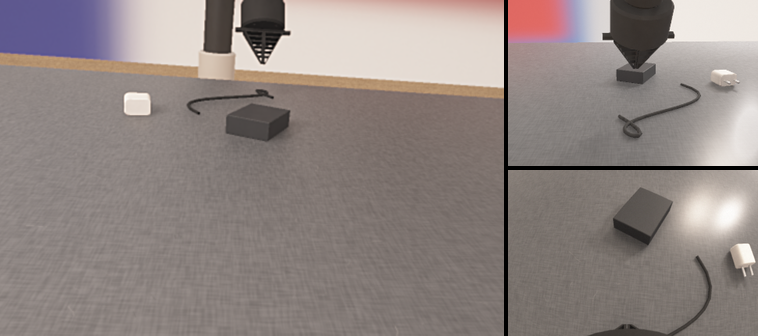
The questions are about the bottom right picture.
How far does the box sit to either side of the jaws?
Right: 0.023 metres.

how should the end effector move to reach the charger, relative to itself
Right: 0.176 metres / up: 0.053 metres / forward: 0.073 metres.

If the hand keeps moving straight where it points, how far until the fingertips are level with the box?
0.102 metres.

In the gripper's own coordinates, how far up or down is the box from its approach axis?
Up: 0.107 metres.

